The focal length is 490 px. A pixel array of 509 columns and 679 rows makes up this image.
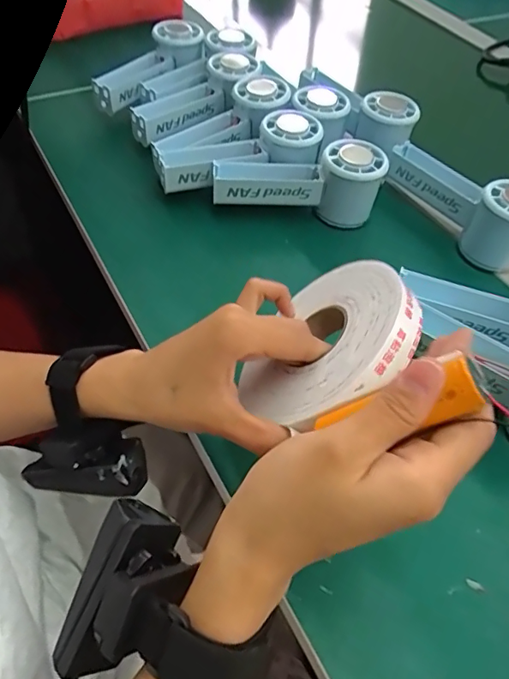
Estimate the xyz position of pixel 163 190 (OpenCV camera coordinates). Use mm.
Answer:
(-87, -141, 465)

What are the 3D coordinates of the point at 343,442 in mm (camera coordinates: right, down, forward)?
(33, 38, 180)

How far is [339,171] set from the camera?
41.3 cm

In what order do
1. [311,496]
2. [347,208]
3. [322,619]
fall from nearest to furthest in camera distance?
1. [311,496]
2. [322,619]
3. [347,208]

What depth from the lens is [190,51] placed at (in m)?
0.543

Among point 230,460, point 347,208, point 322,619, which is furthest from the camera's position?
point 347,208

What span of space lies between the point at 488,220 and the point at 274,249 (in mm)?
182

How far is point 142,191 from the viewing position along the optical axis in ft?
1.554

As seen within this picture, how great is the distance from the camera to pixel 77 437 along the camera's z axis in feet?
0.934

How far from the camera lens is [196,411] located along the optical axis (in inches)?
9.90

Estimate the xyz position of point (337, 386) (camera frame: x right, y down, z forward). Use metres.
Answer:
(0.040, 0.022, 0.235)

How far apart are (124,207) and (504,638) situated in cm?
43.9

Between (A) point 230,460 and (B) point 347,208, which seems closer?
(A) point 230,460

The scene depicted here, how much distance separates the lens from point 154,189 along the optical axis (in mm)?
470

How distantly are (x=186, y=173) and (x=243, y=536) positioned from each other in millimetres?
339

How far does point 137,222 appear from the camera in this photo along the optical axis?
1.514 feet

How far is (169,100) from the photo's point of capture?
0.510 m

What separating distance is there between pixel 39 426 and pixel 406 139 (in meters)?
0.405

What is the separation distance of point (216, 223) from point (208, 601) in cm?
33.3

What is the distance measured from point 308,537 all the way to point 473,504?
0.169 meters

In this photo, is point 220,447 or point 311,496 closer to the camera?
point 311,496

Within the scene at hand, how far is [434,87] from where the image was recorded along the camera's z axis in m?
0.857

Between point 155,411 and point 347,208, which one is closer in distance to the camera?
point 155,411
